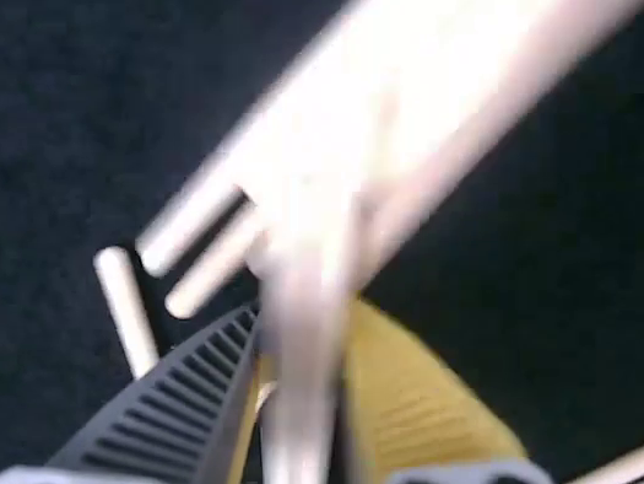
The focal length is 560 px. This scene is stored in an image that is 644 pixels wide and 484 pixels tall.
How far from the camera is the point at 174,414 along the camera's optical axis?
0.300 feet

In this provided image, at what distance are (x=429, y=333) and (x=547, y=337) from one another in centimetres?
2.4

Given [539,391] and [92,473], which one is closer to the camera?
[92,473]

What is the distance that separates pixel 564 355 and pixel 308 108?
0.250 feet

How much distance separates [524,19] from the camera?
86 mm

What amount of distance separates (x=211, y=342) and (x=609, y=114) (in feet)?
0.271

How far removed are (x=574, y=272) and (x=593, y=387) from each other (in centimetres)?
3.1

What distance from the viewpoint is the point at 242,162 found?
0.323 ft

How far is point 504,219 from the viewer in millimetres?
105

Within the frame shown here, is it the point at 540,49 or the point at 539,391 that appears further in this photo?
the point at 539,391

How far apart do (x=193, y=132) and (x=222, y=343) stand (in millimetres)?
41

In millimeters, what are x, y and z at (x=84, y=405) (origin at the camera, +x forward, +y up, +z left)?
(126, -37, 54)

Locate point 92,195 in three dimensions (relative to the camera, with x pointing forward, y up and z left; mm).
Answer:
(102, 9, 42)

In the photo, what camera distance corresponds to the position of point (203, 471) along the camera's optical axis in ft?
0.265

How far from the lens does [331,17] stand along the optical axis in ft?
0.290

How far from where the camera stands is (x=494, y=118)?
0.095 meters

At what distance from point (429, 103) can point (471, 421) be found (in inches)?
2.03

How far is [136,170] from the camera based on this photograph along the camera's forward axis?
0.100 m

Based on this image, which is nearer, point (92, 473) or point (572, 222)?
point (92, 473)

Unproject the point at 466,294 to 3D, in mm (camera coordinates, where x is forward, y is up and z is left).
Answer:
(113, -10, -29)

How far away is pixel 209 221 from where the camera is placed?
0.105 metres
